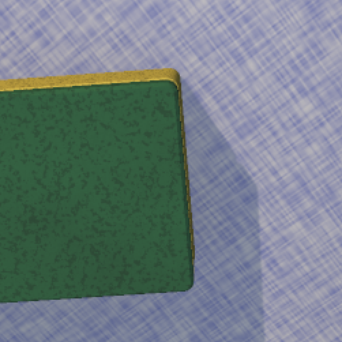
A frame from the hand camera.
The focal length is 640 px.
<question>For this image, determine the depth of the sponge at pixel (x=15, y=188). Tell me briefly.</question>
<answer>Measured from the camera, the sponge at pixel (x=15, y=188) is 19.9 centimeters away.</answer>
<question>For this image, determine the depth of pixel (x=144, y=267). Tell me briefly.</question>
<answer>Measured from the camera, pixel (x=144, y=267) is 20.6 centimeters away.</answer>
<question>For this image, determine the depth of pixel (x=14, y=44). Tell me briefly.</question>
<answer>Measured from the camera, pixel (x=14, y=44) is 21.0 centimeters away.</answer>
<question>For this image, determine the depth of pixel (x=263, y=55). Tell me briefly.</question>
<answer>Measured from the camera, pixel (x=263, y=55) is 20.7 centimeters away.</answer>
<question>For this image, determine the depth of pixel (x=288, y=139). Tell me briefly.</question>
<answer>Measured from the camera, pixel (x=288, y=139) is 21.6 centimeters away.</answer>
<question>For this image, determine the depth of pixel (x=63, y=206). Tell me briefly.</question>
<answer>Measured from the camera, pixel (x=63, y=206) is 20.0 centimeters away.</answer>
